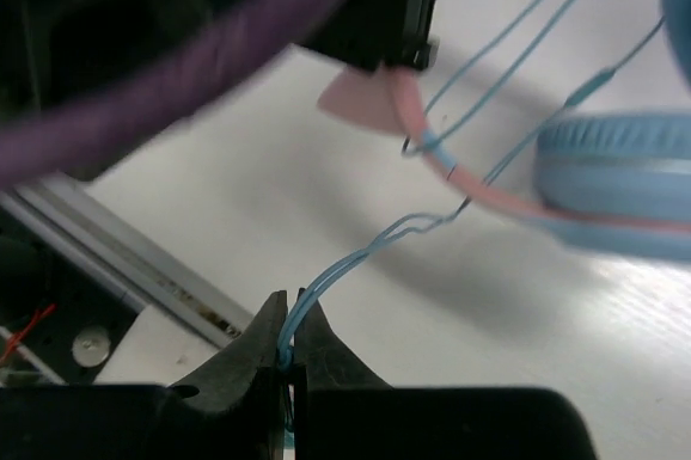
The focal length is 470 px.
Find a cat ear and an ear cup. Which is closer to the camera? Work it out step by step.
Cat ear: at (358, 98), depth: about 23.4 cm
Ear cup: at (623, 166), depth: about 16.6 cm
Depths: 16.6 < 23.4
Closer: ear cup
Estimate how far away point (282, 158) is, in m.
0.35
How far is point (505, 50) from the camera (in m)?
0.33
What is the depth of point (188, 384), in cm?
7.9
